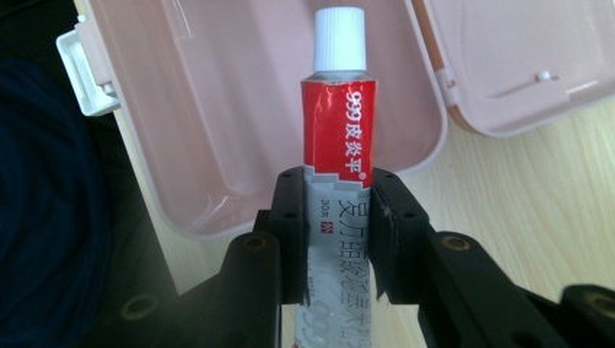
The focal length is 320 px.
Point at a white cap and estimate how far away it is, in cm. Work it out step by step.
Position in the image: (340, 21)
Edge pixels: (315, 39), (364, 39)
Size in pixels = 364 - 315 = 49 px
Actual size ≈ 1.4 cm
Depth = focal length * actual size / size in pixels = 320 * 1.4 / 49 = 9.1 cm
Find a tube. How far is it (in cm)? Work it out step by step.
Position in the image: (338, 90)
Edge pixels: (305, 177), (370, 178)
Size in pixels = sqrt((370 - 305)^2 + (178 - 177)^2) = 65 px
Actual size ≈ 1.8 cm
Depth = focal length * actual size / size in pixels = 320 * 1.8 / 65 = 8.9 cm
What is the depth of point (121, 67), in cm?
16.6
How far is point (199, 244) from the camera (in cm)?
29.1
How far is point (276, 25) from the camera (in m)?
0.280
